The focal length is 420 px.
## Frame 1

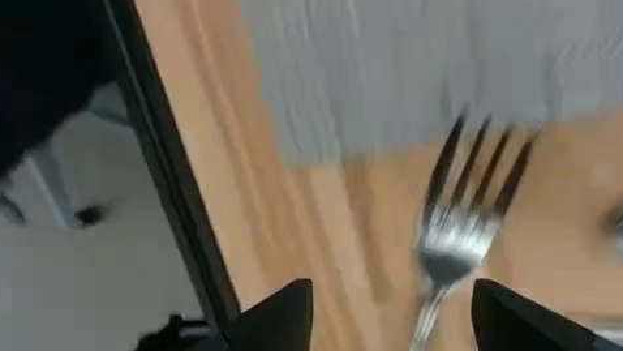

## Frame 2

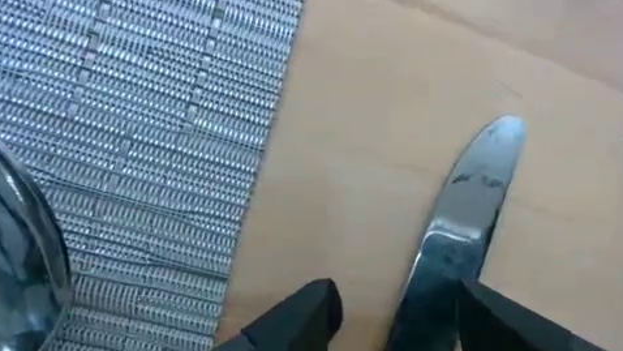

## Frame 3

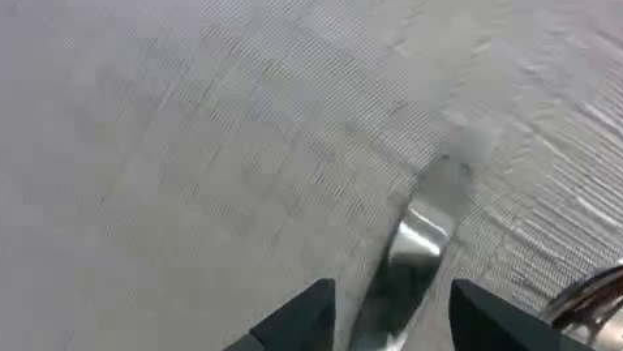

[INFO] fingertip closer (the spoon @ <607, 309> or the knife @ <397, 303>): the knife
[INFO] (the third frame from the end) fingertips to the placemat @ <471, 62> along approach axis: 0.06 m
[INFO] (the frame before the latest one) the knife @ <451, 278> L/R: right
